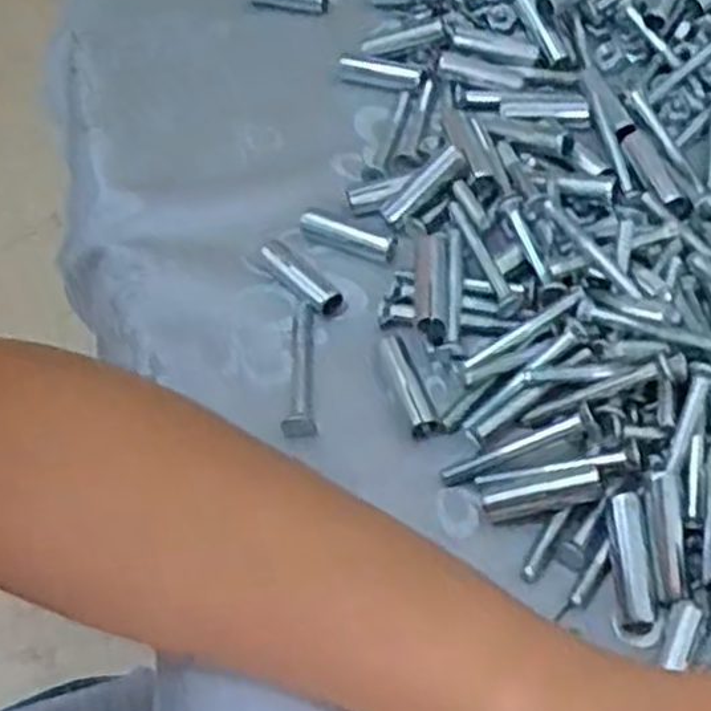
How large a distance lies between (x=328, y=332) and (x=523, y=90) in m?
0.15

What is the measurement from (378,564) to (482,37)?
27.9cm

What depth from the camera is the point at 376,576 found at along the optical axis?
257 mm

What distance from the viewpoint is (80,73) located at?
0.48 meters

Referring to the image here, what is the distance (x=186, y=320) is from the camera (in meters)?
0.39

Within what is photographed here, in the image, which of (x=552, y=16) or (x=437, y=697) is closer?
(x=437, y=697)

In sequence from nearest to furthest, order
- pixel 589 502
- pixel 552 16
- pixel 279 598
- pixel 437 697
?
pixel 437 697 < pixel 279 598 < pixel 589 502 < pixel 552 16

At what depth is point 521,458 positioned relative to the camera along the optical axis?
32.8cm

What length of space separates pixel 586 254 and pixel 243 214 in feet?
0.48

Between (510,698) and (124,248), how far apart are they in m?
0.26

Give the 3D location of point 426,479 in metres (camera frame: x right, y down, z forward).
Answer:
(0.025, 0.043, 0.339)

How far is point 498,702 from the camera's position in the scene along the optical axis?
226mm

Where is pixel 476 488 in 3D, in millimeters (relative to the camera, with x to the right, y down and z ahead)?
(41, 45, 330)

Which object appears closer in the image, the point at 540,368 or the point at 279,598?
the point at 279,598

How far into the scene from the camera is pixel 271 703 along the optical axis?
0.30 meters

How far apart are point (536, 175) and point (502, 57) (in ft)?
0.23

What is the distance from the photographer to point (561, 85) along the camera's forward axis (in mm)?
432

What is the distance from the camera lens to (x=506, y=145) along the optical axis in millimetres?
409

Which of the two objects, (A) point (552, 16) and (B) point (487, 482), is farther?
(A) point (552, 16)

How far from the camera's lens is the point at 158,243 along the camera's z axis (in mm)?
411

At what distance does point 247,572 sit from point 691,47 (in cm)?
30.8

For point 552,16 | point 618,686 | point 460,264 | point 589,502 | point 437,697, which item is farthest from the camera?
point 552,16

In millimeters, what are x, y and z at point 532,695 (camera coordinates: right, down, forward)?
(40, 76, 220)
